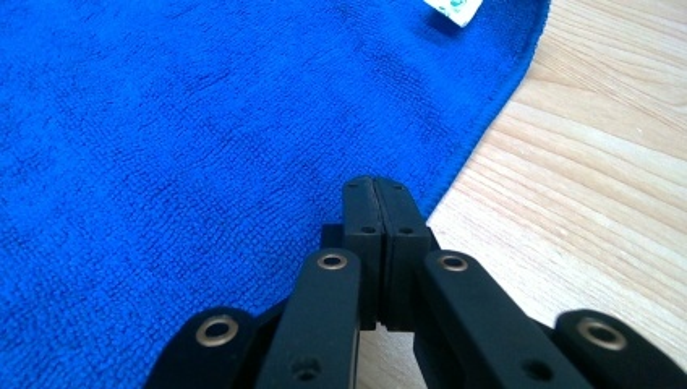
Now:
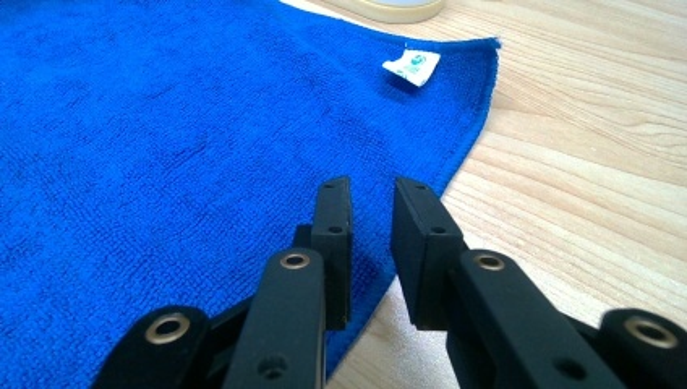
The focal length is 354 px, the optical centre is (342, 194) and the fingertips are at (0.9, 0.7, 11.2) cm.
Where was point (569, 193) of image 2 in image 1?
[614, 179]
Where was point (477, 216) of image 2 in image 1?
[514, 200]
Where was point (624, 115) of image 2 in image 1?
[672, 93]
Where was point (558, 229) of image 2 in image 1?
[602, 218]
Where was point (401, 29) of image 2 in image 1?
out of view
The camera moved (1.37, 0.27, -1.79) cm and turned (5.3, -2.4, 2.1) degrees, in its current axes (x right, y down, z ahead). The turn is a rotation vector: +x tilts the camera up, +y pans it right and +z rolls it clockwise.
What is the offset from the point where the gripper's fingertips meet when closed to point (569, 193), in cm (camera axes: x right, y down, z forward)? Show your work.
In image 1: (614, 179)
Lens distortion: small
Corrected for the turn = (614, 179) rotated by (-5.3, 2.4, -2.1) degrees = (638, 201)
Parallax in x = 638 - 569 = 69 px
Pixels from centre = 638 - 342 = 296 px
Depth = (focal length · move right - pixels from centre · move ahead) / parallax = (354 · 1.37 - 296 · (-1.79)) / 69 = (484.98 - (-529.84)) / 69 = 1014.82 / 69 = 14.7 cm
Right of the camera = (x - centre x) · depth / focal length = (569 - 342) · 14.7 / 354 = 9.4 cm
Down from the camera = (y - centre y) · depth / focal length = (193 - 194) · 14.7 / 354 = 0.0 cm
Offset = (right, down, depth) - fingertips = (9.4, 0.0, 14.7) - (0.9, 0.7, 11.2) = (8.5, -0.7, 3.5) cm
Between the fingers? no
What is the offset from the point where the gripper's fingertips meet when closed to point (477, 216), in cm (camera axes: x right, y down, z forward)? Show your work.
In image 1: (514, 200)
Lens distortion: small
Corrected for the turn = (514, 200) rotated by (-5.3, 2.4, -2.1) degrees = (534, 227)
Parallax in x = 534 - 477 = 57 px
Pixels from centre = 534 - 342 = 192 px
Depth = (focal length · move right - pixels from centre · move ahead) / parallax = (354 · 1.37 - 192 · (-1.79)) / 57 = (484.98 - (-343.68)) / 57 = 828.66 / 57 = 14.5 cm
Right of the camera = (x - centre x) · depth / focal length = (477 - 342) · 14.5 / 354 = 5.5 cm
Down from the camera = (y - centre y) · depth / focal length = (216 - 194) · 14.5 / 354 = 0.9 cm
Offset = (right, down, depth) - fingertips = (5.5, 0.9, 14.5) - (0.9, 0.7, 11.2) = (4.6, 0.2, 3.3) cm
Between the fingers? no
